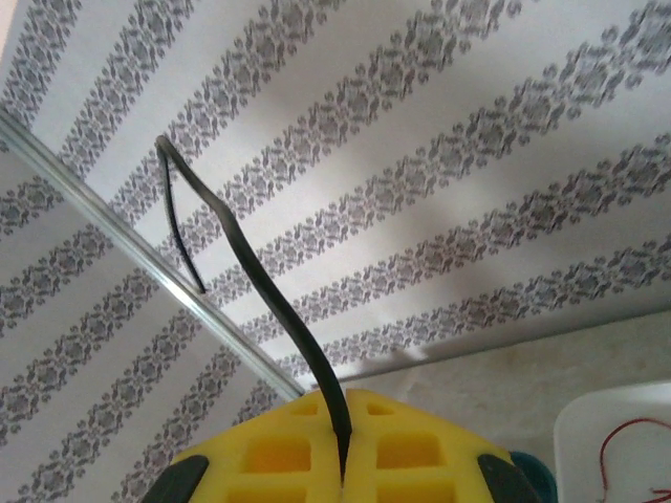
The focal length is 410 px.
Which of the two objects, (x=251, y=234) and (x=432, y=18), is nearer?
(x=432, y=18)

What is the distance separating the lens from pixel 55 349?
0.769 meters

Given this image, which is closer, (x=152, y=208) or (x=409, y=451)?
(x=409, y=451)

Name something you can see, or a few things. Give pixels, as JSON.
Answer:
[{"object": "black cable", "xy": [275, 306]}]

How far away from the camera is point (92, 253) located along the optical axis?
873 mm

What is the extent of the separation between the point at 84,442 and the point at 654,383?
34.96 inches

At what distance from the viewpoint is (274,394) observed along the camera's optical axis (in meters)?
1.064

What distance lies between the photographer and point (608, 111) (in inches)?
18.00

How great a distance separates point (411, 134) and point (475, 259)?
0.730ft

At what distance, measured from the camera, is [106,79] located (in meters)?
0.696

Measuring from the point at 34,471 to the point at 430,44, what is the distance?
0.898 m

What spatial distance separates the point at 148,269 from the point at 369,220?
56.2 cm

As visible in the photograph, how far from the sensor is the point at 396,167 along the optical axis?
0.599 meters

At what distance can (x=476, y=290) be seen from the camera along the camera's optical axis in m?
0.682

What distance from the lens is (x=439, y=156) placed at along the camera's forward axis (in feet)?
1.851

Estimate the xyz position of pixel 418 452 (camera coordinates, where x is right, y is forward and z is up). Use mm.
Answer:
(14, 71, -34)

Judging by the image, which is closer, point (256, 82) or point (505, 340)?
point (256, 82)

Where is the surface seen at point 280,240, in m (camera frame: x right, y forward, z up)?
(-0.105, 0.783, 0.029)
